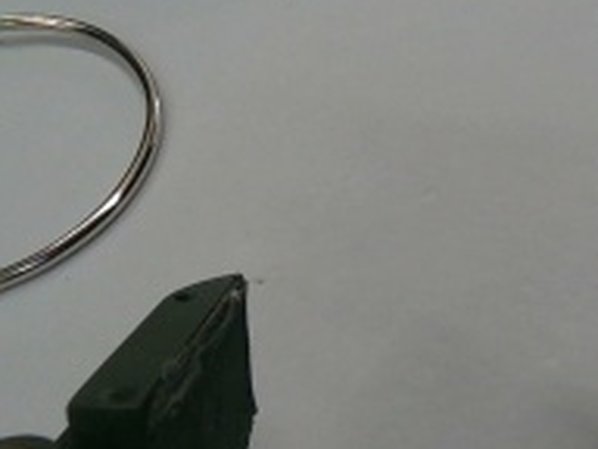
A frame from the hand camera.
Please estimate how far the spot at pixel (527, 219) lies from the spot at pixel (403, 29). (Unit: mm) My estimate is 67 mm.
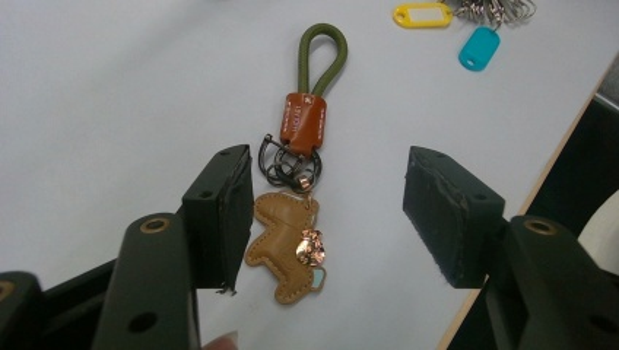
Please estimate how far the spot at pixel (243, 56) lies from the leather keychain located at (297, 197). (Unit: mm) My estimate is 107 mm.
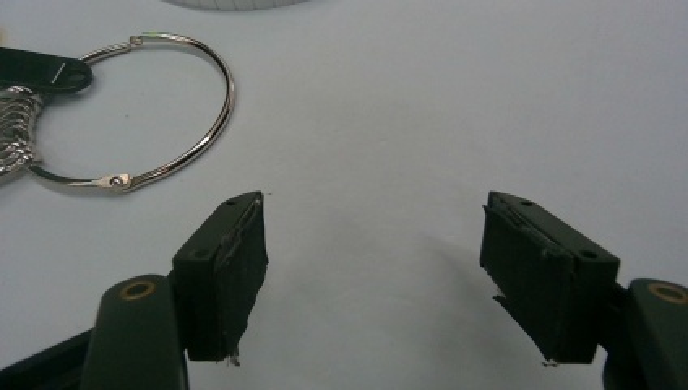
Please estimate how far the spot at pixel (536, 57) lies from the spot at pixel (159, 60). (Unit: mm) My estimate is 177 mm.
